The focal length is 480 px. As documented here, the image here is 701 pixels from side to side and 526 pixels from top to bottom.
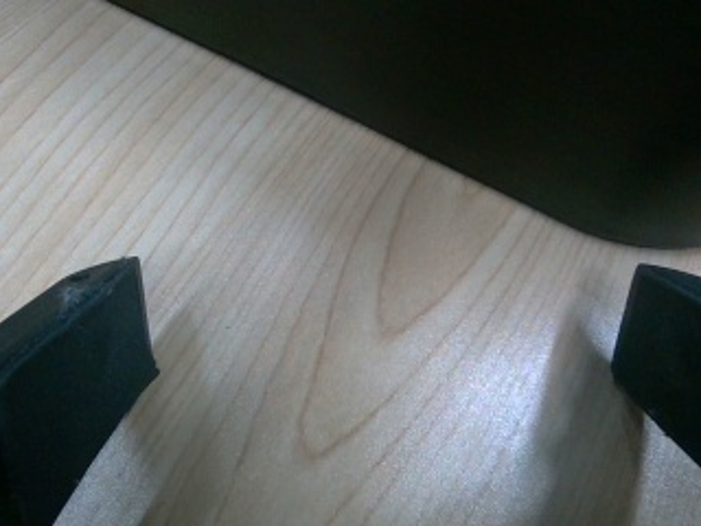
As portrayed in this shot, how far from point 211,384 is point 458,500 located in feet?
0.17

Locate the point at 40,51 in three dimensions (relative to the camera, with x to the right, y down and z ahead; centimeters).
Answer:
(-8.7, -5.9, 12.8)

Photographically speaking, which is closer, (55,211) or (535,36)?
(535,36)

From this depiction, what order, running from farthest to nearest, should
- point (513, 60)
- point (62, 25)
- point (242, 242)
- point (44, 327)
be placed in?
point (62, 25)
point (242, 242)
point (513, 60)
point (44, 327)

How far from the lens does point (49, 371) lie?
5.9cm

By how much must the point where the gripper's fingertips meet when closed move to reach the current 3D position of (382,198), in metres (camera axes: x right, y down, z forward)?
(0.000, -0.022, -0.001)

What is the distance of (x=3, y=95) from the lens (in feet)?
0.40

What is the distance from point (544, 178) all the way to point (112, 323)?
0.09 metres

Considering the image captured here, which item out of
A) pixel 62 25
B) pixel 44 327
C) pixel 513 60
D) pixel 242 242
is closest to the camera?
pixel 44 327

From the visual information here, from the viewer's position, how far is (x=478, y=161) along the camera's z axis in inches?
4.19

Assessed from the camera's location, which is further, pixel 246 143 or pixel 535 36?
pixel 246 143

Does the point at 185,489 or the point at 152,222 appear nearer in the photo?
the point at 185,489

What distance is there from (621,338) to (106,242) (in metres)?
0.11

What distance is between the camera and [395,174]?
0.376 ft

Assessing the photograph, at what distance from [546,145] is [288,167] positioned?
0.06 m

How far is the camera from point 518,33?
0.08m

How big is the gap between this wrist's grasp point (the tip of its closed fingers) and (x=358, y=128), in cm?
4.1

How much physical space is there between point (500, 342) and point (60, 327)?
0.08m

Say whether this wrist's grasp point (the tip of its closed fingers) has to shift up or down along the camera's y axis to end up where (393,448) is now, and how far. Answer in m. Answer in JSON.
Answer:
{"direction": "down", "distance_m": 0.028}

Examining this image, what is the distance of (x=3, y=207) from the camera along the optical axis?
0.352ft

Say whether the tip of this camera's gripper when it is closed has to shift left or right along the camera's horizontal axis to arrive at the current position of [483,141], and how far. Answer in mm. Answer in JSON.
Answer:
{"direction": "right", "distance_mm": 21}

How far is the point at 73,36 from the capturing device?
0.13 metres

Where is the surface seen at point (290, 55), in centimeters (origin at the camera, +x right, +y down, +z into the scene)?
(-1.4, -4.9, 11.2)

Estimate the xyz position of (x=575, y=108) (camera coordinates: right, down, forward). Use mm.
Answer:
(39, -27, 83)

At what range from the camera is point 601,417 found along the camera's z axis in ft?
0.30

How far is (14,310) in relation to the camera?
0.315 feet

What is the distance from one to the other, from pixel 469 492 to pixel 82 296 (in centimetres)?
7.3
